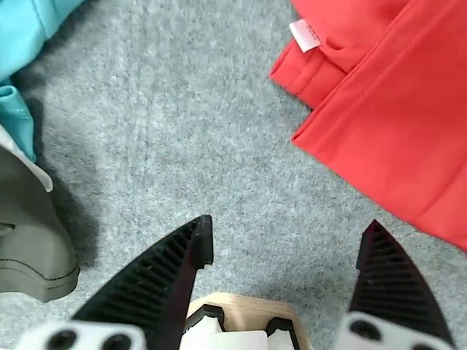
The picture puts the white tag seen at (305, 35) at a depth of 16.7 cm.
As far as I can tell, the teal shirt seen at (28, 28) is 15.1 cm from the camera.
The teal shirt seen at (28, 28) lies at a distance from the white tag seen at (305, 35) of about 13.0 cm.
